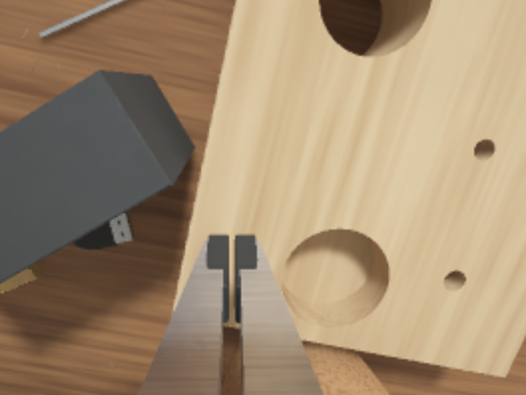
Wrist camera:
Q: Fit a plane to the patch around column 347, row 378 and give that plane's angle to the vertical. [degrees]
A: Approximately 7 degrees.
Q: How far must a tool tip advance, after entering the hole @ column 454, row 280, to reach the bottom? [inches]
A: Approximately 0.4 inches.
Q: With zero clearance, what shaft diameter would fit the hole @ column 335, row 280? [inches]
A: Approximately 1.7 inches.
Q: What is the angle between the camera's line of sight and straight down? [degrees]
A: Approximately 16 degrees.
